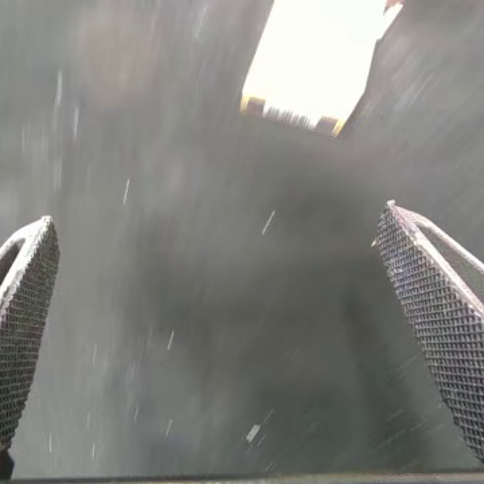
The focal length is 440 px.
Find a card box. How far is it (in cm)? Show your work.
Position in the image: (312, 61)
Edges: (263, 34), (367, 74)
Span in the image = sqrt((367 - 263)^2 + (74 - 34)^2) = 111 px
Real span ≈ 6.6 cm
Distance from the camera = focal length * real span / span in the image = 440 * 6.6 / 111 = 26.2 cm
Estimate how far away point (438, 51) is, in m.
0.270
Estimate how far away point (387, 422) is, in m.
0.187
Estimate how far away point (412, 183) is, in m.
0.232
